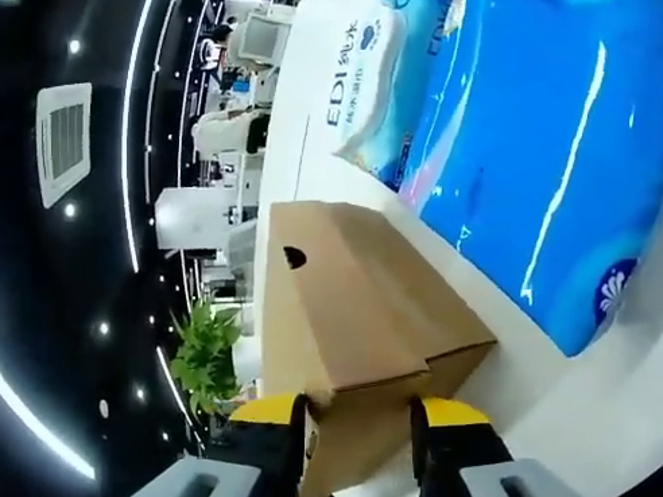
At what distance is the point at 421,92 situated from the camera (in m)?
0.114

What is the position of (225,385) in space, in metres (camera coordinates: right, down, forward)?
(-0.323, 0.403, 0.738)

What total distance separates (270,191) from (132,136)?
177.48 inches

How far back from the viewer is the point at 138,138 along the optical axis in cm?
382.7

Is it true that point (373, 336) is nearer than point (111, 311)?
Yes

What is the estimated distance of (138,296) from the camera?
3969 millimetres

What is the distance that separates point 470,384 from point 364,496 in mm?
260

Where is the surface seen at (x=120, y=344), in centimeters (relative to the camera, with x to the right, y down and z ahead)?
(-320.3, 134.2, 322.1)

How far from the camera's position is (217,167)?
5.673 metres

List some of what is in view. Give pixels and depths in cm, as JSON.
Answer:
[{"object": "big tissue pack", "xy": [542, 143], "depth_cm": 5.3}]

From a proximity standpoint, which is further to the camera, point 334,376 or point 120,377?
point 120,377

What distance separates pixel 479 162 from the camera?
74 mm

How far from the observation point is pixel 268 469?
0.057 m

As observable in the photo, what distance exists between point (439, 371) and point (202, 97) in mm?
6375

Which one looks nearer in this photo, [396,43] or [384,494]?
[396,43]

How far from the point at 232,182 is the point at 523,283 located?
6162 millimetres

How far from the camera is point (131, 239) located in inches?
146.67

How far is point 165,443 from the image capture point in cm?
366.6
